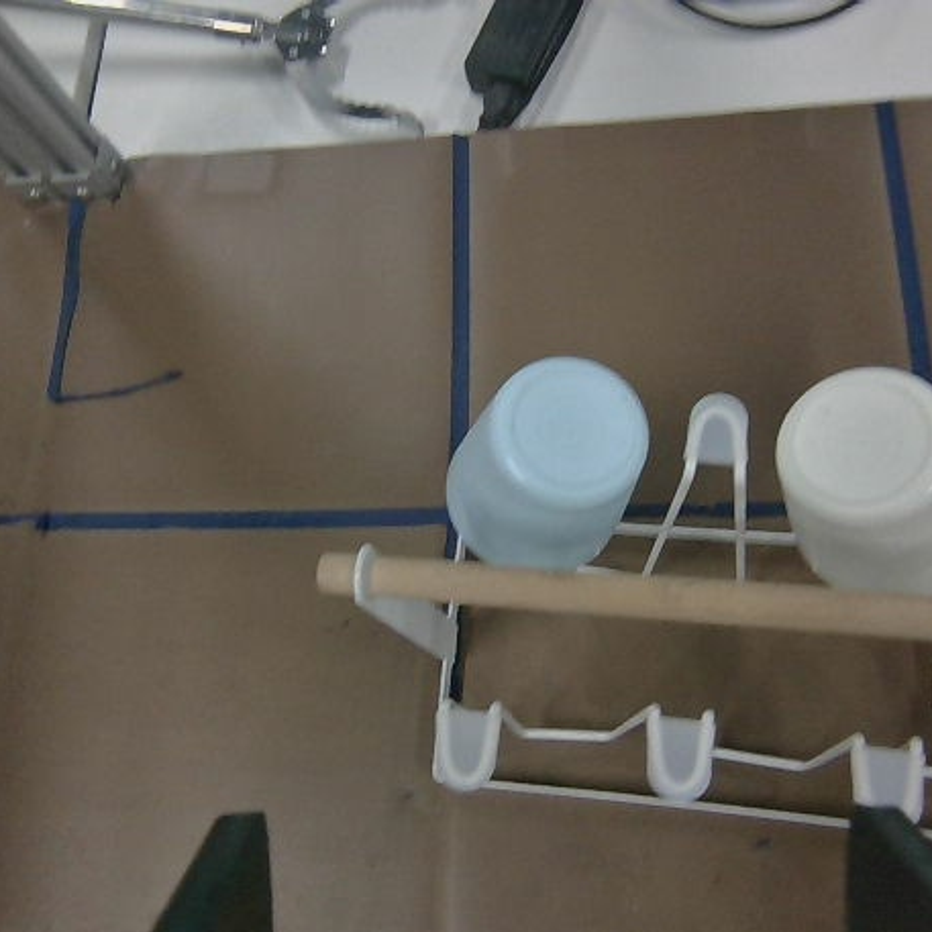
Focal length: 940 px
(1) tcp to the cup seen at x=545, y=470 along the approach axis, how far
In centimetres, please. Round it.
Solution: Around 17 cm.
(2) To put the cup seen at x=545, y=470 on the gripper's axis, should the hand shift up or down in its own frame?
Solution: Up.
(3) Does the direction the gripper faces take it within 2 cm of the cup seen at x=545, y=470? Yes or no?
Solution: No.
